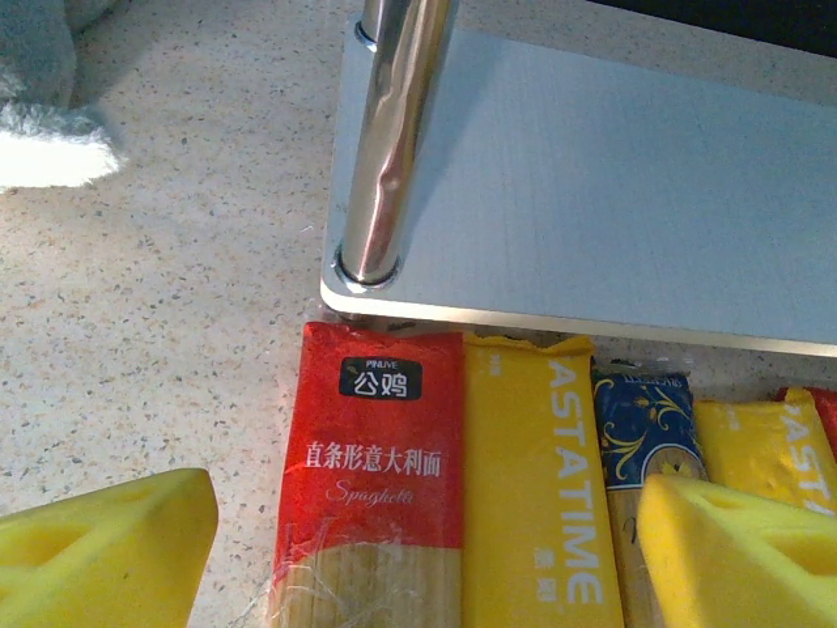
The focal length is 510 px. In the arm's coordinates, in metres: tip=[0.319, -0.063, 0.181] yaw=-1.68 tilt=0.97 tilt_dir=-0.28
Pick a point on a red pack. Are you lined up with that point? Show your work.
Red pack: pixel (370, 510)
Spot straight below the gripper: (346, 542)
Gap right in the picture ≈ 0.010 m
Gap up in the picture ≈ 0.013 m
Picture right, in the arm's axes = (cos(yaw), sin(yaw)) = (cos(-1.68), sin(-1.68)) = (-0.109, -0.994)
Picture up, in the arm's axes = (-sin(yaw), cos(yaw)) = (0.994, -0.109)
Move = gap right · picture right + gap up · picture up = 0.010 · (-0.109, -0.994) + 0.013 · (0.994, -0.109) = (0.012, -0.011) m
Goal = tip + move = (0.319, -0.063) + (0.012, -0.011) = (0.331, -0.074) m
Distance to move = √(0.012² + (-0.011)²) = 0.016 m
Lined up (within 0.02 m)? 0.016 < 0.02, so yes
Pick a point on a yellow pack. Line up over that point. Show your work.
Yellow pack: pixel (539, 568)
Spot straight below the gripper: (346, 542)
Gap right in the picture ≈ 0.087 m
Gap up in the picture ≈ -0.009 m
Picture right, in the arm's axes = (cos(yaw), sin(yaw)) = (cos(-1.68), sin(-1.68)) = (-0.109, -0.994)
Picture up, in the arm's axes = (-sin(yaw), cos(yaw)) = (0.994, -0.109)
Move = gap right · picture right + gap up · picture up = 0.087 · (-0.109, -0.994) + (-0.009) · (0.994, -0.109) = (-0.018, -0.085) m
Goal = tip + move = (0.319, -0.063) + (-0.018, -0.085) = (0.301, -0.148) m
Distance to move = √((-0.018)² + (-0.085)²) = 0.087 m
Already lined up (within 0.02 m)? 0.087 ≥ 0.02, so no
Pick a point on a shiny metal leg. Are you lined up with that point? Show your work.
Shiny metal leg: pixel (411, 29)
Spot straight below the gripper: (346, 542)
Gap right in the picture ≈ -0.008 m (measured parallel to the ground, though from here the point appears right of the landing spot)
Gap up in the picture ≈ 0.115 m
Picture right, in the arm's axes = (cos(yaw), sin(yaw)) = (cos(-1.68), sin(-1.68)) = (-0.109, -0.994)
Picture up, in the arm's axes = (-sin(yaw), cos(yaw)) = (0.994, -0.109)
Move = gap right · picture right + gap up · picture up = -0.008 · (-0.109, -0.994) + 0.115 · (0.994, -0.109) = (0.115, -0.005) m
Goal = tip + move = (0.319, -0.063) + (0.115, -0.005) = (0.434, -0.068) m
Distance to move = √(0.115² + (-0.005)²) = 0.115 m
Lined up (within 0.02 m)? 0.115 ≥ 0.02, so no
